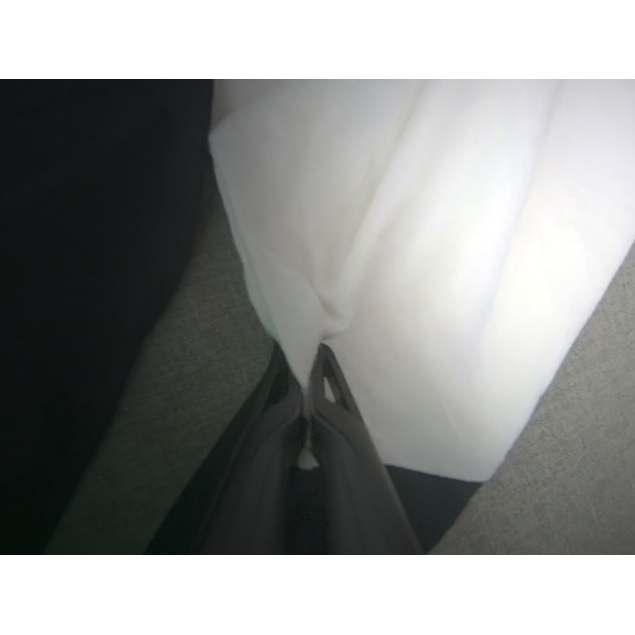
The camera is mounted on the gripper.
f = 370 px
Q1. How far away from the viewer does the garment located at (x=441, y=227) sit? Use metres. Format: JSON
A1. {"value_m": 0.128}

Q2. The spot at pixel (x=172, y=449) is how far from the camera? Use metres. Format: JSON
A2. {"value_m": 0.100}

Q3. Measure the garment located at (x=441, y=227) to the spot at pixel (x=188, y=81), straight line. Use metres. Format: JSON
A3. {"value_m": 0.099}

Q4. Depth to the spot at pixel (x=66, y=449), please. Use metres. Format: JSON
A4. {"value_m": 0.094}

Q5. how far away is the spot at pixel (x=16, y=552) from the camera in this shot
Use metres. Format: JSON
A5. {"value_m": 0.089}

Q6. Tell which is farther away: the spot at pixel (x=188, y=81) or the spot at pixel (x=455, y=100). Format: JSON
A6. {"value": "spot at pixel (x=455, y=100)"}

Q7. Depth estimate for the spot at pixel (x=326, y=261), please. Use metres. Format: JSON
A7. {"value_m": 0.118}

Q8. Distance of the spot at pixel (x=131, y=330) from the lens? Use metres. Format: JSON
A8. {"value_m": 0.102}

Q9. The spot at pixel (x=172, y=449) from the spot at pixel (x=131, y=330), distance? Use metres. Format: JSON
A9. {"value_m": 0.034}

